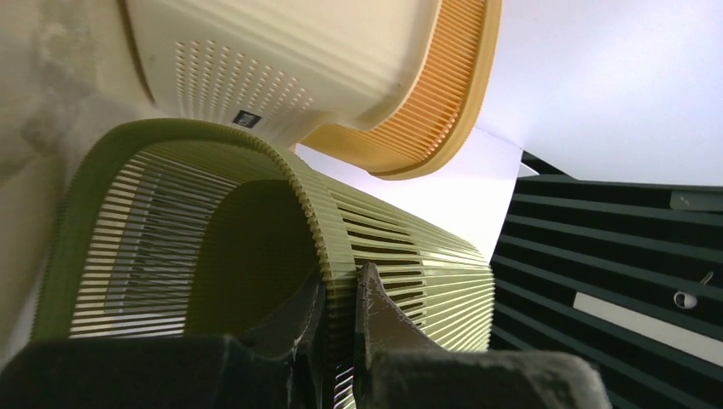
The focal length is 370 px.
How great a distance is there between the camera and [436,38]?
0.341 meters

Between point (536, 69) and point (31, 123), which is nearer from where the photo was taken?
point (31, 123)

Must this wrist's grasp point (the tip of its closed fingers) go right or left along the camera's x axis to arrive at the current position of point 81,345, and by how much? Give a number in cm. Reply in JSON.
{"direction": "left", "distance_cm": 1.9}

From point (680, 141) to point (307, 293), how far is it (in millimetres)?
926

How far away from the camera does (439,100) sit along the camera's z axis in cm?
35.6

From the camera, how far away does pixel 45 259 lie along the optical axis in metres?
0.220

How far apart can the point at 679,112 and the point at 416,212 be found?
1.873ft

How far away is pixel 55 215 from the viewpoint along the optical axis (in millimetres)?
214

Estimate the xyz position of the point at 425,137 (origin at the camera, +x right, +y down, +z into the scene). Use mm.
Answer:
(60, -72, 374)

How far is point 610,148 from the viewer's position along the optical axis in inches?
34.15

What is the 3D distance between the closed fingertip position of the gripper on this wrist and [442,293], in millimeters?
80

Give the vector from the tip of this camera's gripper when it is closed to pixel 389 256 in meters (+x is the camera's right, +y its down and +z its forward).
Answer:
(0.017, -0.002, 0.016)

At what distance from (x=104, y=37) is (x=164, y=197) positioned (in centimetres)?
9.5

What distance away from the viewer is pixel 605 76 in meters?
0.603

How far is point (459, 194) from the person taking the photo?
1.031 m

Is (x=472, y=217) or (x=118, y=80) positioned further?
(x=472, y=217)

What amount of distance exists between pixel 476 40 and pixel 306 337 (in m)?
0.361

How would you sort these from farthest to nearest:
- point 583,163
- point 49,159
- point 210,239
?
point 583,163, point 210,239, point 49,159

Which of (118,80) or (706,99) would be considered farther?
(706,99)

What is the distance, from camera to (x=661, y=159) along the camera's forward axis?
0.847 meters

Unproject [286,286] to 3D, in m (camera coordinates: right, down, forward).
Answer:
(-0.058, 0.057, 0.267)

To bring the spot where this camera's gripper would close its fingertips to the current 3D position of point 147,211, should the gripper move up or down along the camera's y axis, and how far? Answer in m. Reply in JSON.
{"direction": "up", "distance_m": 0.022}

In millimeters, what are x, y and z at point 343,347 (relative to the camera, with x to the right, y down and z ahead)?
(-7, 44, 115)

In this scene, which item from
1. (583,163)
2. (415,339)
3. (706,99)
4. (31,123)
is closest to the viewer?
(415,339)

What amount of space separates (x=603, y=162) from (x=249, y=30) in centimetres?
100.5

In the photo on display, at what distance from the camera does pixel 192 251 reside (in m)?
0.238
